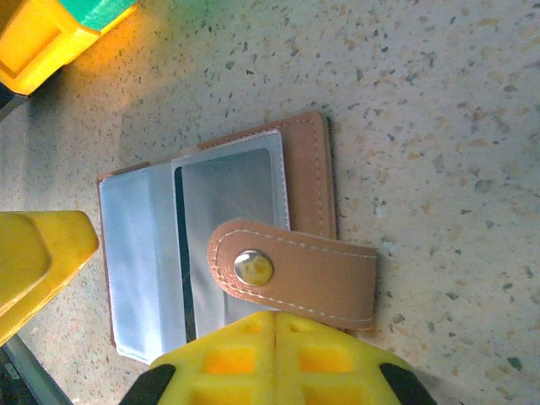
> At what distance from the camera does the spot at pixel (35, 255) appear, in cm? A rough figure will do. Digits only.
7
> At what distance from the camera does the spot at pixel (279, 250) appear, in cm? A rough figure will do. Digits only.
8
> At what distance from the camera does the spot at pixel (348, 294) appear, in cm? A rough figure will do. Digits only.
8
